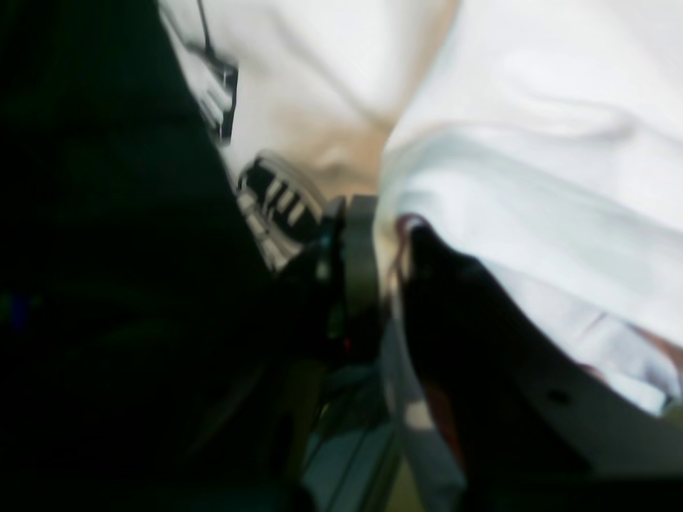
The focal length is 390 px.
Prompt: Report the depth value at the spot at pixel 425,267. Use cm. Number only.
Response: 8.6

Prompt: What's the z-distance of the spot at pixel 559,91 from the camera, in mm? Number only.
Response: 133

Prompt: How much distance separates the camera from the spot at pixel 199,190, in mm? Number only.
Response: 272

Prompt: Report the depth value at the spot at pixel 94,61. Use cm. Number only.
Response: 26.2

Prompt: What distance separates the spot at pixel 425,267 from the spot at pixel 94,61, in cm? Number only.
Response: 27.7

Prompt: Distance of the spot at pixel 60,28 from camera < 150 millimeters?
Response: Nope

